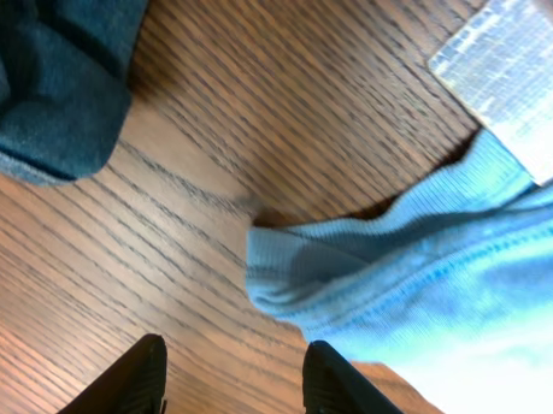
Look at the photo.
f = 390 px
[request] What side-to-side motion aligns the claw with the fabric located at (7,67), in inches?
[reply] 1.8 inches to the left
[request] How far should the end effector advance along its axis to be level with the fabric located at (7,67), in inches?
[reply] approx. 0.5 inches
[request] Based on the wrist camera, what up or down move of the end effector aligns it with the fabric located at (7,67), in inches?
[reply] 2.6 inches up
